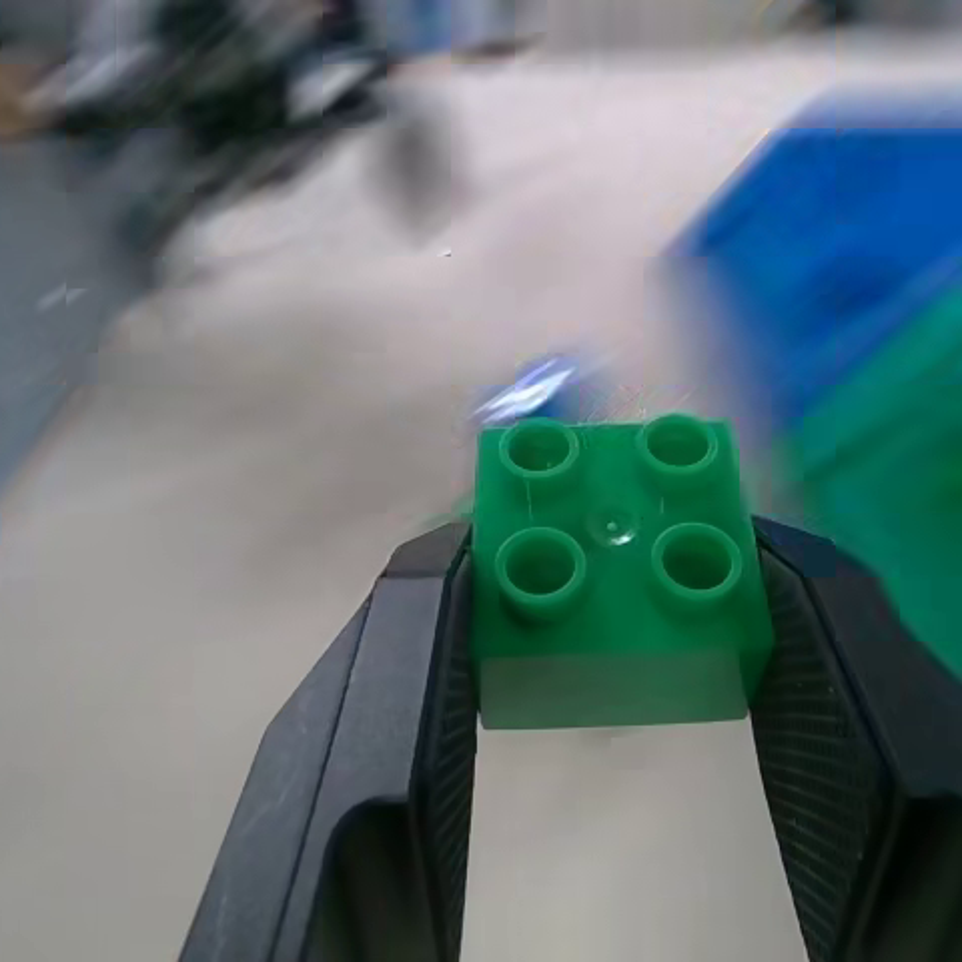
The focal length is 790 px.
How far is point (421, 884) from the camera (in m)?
0.061
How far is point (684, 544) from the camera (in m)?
0.083
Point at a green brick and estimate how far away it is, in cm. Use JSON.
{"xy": [616, 596], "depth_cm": 8.2}
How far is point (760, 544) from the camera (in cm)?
8.6
